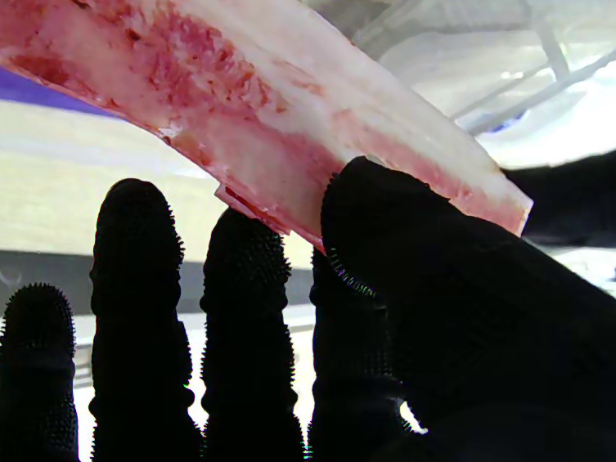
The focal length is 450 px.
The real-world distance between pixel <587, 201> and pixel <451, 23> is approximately 11 cm.
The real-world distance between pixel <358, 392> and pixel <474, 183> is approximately 7 cm.
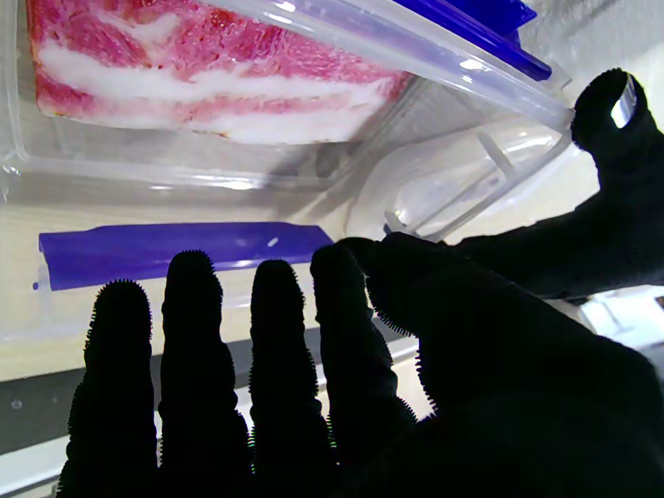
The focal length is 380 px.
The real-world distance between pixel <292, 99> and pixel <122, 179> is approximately 9 cm.
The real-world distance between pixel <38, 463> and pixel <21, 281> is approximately 24 cm.
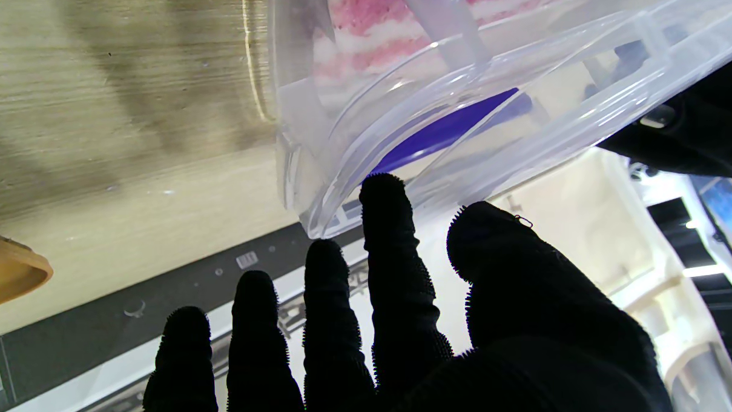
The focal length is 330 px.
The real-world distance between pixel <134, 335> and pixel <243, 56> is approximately 38 cm.
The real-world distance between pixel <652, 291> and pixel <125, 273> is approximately 110 cm.
